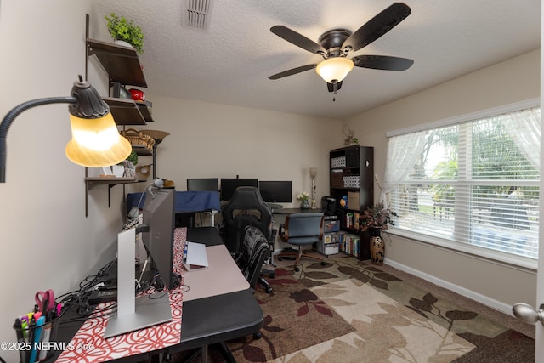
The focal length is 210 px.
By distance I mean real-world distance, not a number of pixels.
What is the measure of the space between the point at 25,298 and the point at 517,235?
11.9 feet

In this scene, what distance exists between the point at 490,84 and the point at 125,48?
3.41m

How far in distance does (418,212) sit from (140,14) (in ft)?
12.5

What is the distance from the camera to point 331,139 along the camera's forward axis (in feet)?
14.2

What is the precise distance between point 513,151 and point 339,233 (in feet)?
7.98

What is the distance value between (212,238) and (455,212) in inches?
115

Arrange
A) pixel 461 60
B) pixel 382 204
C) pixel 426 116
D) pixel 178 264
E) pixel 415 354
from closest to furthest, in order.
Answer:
pixel 178 264 < pixel 415 354 < pixel 461 60 < pixel 426 116 < pixel 382 204

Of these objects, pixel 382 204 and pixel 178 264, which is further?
pixel 382 204

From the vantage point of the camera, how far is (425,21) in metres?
1.63

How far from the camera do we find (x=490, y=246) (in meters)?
2.29

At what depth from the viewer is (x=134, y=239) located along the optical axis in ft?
2.61

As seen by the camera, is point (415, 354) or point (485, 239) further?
point (485, 239)

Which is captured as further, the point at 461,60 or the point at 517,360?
the point at 461,60

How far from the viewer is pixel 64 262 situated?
1016 millimetres

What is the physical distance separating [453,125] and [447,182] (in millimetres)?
713

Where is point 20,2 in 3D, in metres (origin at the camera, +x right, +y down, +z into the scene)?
(-0.92, -0.66, 0.76)

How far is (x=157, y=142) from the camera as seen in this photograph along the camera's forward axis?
2.69m

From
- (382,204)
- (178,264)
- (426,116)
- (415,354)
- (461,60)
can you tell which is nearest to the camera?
(178,264)

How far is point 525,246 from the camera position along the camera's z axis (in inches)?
80.4

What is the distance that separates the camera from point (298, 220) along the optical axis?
3076 millimetres

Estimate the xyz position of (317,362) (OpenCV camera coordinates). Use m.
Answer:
(0.33, 1.30, 1.50)

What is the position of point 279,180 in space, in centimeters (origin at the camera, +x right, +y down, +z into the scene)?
(13, -2, 387)

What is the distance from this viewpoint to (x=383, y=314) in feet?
6.70
